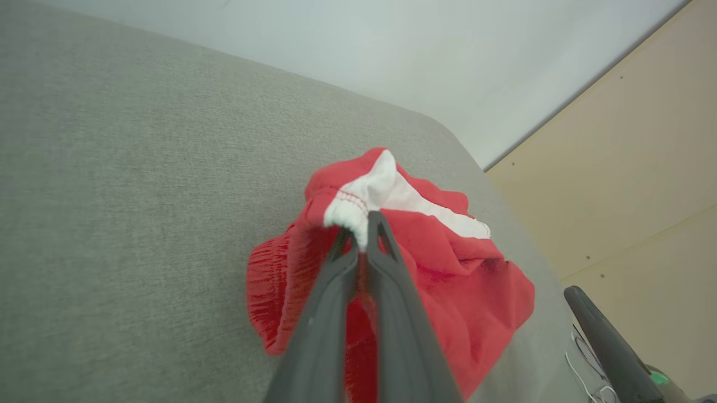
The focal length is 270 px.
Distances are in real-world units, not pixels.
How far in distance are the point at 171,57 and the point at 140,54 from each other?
2.7cm

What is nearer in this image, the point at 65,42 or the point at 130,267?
the point at 130,267

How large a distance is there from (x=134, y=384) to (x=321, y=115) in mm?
323

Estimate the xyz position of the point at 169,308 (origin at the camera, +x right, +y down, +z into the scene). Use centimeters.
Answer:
(-9.9, 4.9, 13.9)

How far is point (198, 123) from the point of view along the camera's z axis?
0.22 m

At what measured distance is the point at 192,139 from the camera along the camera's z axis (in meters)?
0.21

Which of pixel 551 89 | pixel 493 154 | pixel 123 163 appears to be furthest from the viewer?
pixel 493 154

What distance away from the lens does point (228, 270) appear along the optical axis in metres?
0.17

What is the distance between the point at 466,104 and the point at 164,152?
854 millimetres

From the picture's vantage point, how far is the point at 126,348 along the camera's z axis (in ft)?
0.40

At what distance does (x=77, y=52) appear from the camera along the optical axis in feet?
0.64

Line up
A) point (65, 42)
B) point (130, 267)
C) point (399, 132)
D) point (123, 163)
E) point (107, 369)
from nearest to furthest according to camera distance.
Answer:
point (107, 369) → point (130, 267) → point (123, 163) → point (65, 42) → point (399, 132)

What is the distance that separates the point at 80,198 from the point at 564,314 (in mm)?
627

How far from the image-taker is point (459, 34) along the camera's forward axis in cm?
62.8

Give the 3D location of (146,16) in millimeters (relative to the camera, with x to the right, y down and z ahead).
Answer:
(-307, -288, 374)

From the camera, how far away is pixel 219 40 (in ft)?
1.46

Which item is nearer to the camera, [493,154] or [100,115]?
[100,115]

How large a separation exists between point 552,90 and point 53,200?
124.4cm

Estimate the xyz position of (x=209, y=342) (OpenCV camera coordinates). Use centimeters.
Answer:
(-7.9, 6.8, 14.3)

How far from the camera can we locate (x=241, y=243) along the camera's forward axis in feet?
0.60

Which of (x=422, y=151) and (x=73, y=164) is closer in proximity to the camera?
(x=73, y=164)

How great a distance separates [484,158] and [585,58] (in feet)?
1.51

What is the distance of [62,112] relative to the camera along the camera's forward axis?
6.35 inches
